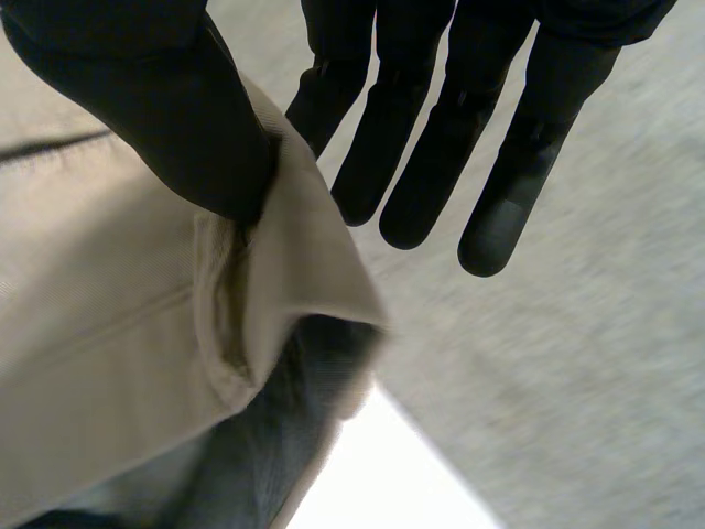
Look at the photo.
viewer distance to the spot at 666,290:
570 millimeters
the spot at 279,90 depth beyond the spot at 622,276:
174 millimeters
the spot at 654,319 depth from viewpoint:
575 millimeters
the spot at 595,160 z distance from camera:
597 millimeters
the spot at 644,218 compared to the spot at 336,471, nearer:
the spot at 336,471
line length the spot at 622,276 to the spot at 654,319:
68 millimeters
